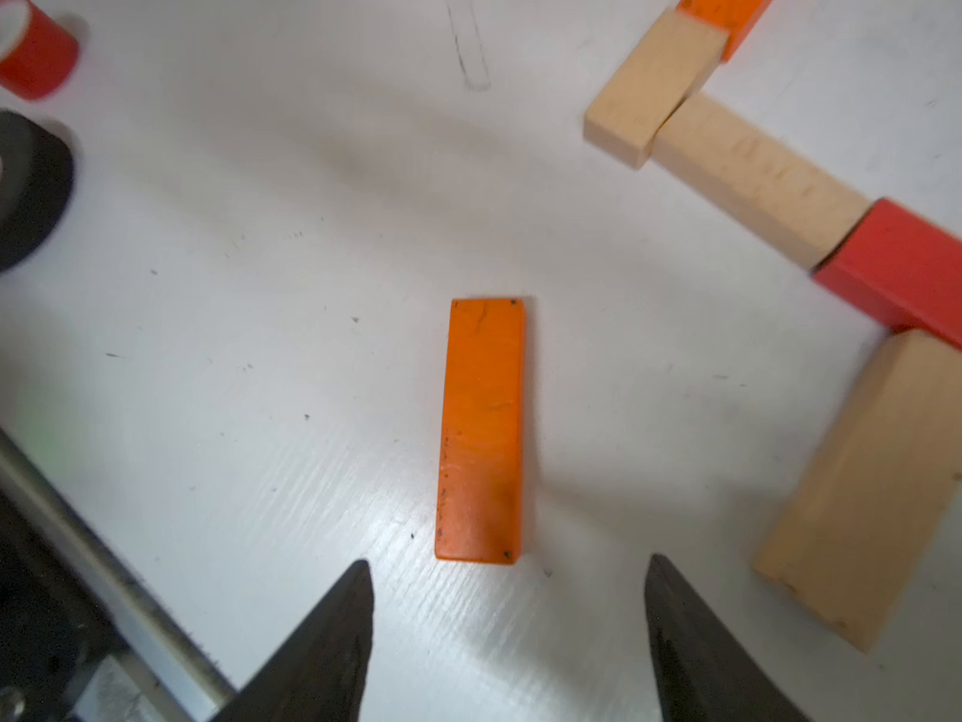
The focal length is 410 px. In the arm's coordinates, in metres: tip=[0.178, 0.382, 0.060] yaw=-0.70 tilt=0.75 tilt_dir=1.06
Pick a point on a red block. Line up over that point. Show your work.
Red block: pixel (900, 269)
Going straight down, the gripper lands at: (519, 554)
Offset right in the picture ≈ 0.129 m
Offset up in the picture ≈ 0.085 m
Picture right, in the arm's axes = (cos(yaw), sin(yaw)) = (cos(-0.70), sin(-0.70)) = (0.765, -0.644)
Picture up, in the arm's axes = (-sin(yaw), cos(yaw)) = (0.644, 0.765)
Move = offset right * picture right + offset up * picture up = 0.129 * (0.765, -0.644) + 0.085 * (0.644, 0.765) = (0.153, -0.018) m
New position = tip + move = (0.178, 0.382) + (0.153, -0.018) = (0.331, 0.364) m
Distance to move = sqrt(0.153^2 + (-0.018)^2) = 0.154 m
Lined up before moving (within 0.02 m)? 0.154 >= 0.02, so no
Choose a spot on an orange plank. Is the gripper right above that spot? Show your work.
Orange plank: pixel (479, 477)
Going straight down, the gripper lands at: (519, 554)
Offset right in the picture ≈ -0.014 m
Offset up in the picture ≈ 0.022 m
Picture right, in the arm's axes = (cos(yaw), sin(yaw)) = (cos(-0.70), sin(-0.70)) = (0.765, -0.644)
Picture up, in the arm's axes = (-sin(yaw), cos(yaw)) = (0.644, 0.765)
Move = offset right * picture right + offset up * picture up = -0.014 * (0.765, -0.644) + 0.022 * (0.644, 0.765) = (0.003, 0.026) m
New position = tip + move = (0.178, 0.382) + (0.003, 0.026) = (0.181, 0.408) m
Distance to move = sqrt(0.003^2 + 0.026^2) = 0.026 m
Lined up (within 0.02 m)? 0.026 >= 0.02, so no
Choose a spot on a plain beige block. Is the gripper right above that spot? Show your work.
Plain beige block: pixel (756, 178)
Going straight down, the gripper lands at: (519, 554)
Offset right in the picture ≈ 0.090 m
Offset up in the picture ≈ 0.123 m
Picture right, in the arm's axes = (cos(yaw), sin(yaw)) = (cos(-0.70), sin(-0.70)) = (0.765, -0.644)
Picture up, in the arm's axes = (-sin(yaw), cos(yaw)) = (0.644, 0.765)
Move = offset right * picture right + offset up * picture up = 0.090 * (0.765, -0.644) + 0.123 * (0.644, 0.765) = (0.148, 0.036) m
New position = tip + move = (0.178, 0.382) + (0.148, 0.036) = (0.326, 0.418) m
Distance to move = sqrt(0.148^2 + 0.036^2) = 0.152 m
Lined up (within 0.02 m)? 0.152 >= 0.02, so no
